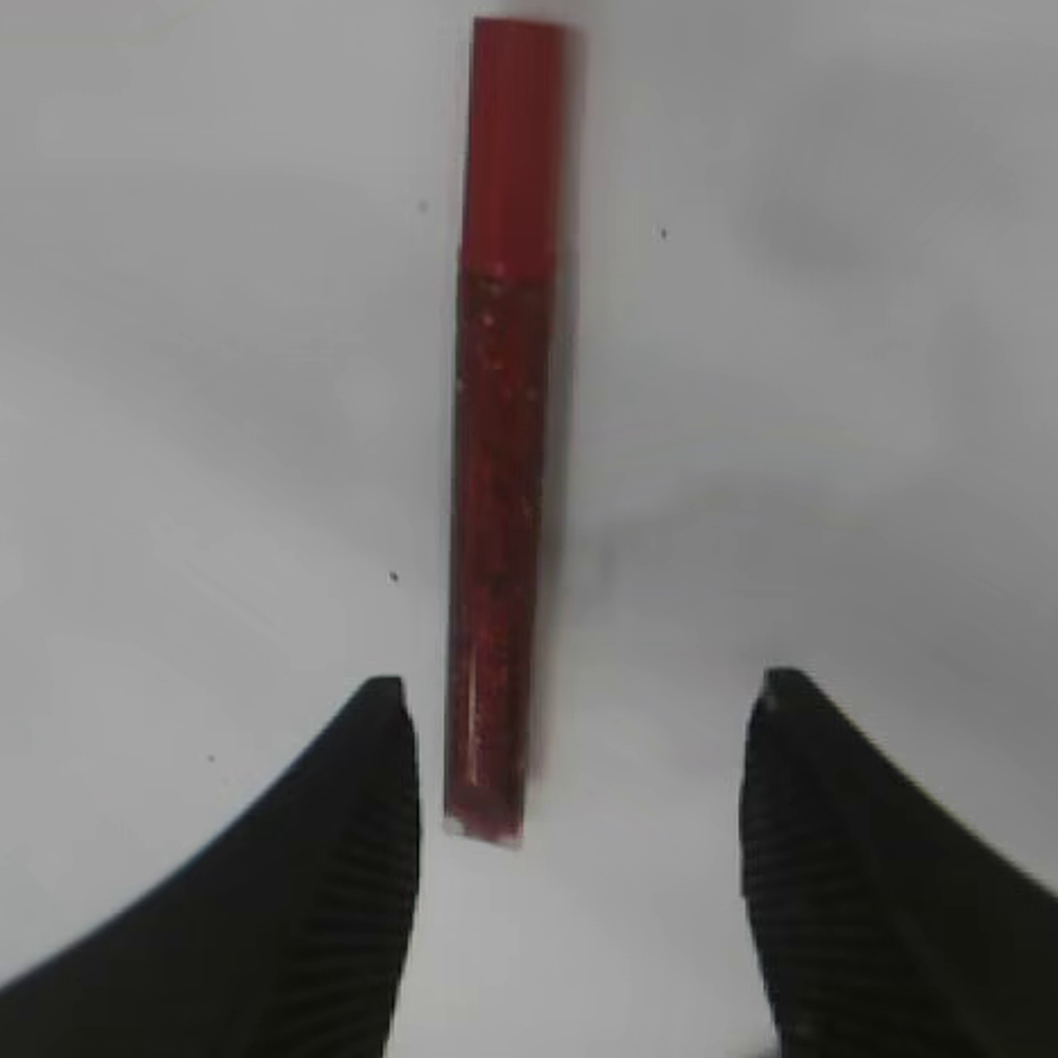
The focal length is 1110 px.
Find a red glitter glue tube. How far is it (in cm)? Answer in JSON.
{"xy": [495, 424], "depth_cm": 16.2}
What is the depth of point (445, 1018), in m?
0.225
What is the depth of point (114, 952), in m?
0.071
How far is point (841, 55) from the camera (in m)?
0.153
